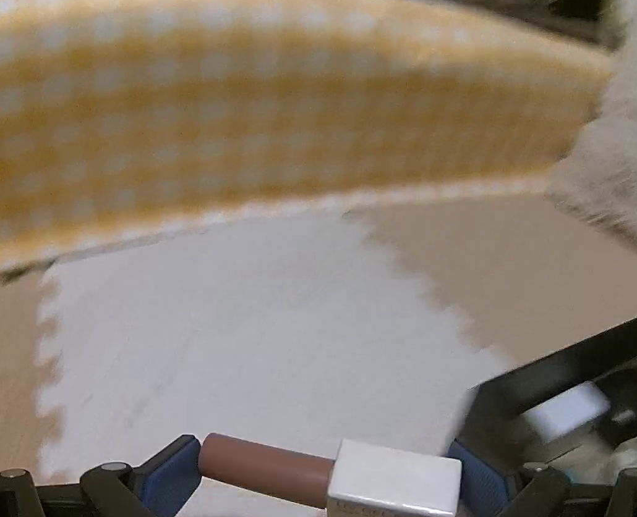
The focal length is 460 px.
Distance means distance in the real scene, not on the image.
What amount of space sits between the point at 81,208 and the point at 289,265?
0.622 feet

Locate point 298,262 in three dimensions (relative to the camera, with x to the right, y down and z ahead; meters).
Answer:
(-0.017, 0.003, 0.382)

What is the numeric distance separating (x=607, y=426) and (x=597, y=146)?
0.44 meters

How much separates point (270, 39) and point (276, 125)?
0.08 meters

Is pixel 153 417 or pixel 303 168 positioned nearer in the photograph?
pixel 153 417

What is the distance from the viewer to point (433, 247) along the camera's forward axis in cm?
42.6

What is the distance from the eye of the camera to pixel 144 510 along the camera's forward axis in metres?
0.07

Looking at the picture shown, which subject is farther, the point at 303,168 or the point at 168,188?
the point at 303,168

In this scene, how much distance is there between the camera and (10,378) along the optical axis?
0.24 m

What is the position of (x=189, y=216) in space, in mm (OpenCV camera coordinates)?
(-118, -41, 412)

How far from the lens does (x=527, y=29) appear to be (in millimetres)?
449

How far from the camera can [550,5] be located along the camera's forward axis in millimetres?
1700

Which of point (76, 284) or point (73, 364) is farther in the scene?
point (76, 284)

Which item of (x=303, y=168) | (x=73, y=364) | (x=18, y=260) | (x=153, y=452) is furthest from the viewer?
(x=303, y=168)

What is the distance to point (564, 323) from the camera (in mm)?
343

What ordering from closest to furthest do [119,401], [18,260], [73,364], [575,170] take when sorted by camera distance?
[119,401], [73,364], [18,260], [575,170]

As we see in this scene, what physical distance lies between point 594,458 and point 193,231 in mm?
368

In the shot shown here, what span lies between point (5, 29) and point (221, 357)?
28.0 centimetres

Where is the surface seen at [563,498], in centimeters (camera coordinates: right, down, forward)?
(5.1, 4.8, 7.6)

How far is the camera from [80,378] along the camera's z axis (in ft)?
0.83

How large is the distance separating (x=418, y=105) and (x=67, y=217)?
1.106 ft

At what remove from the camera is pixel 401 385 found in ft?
0.90

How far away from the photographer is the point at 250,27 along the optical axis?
12.40 inches
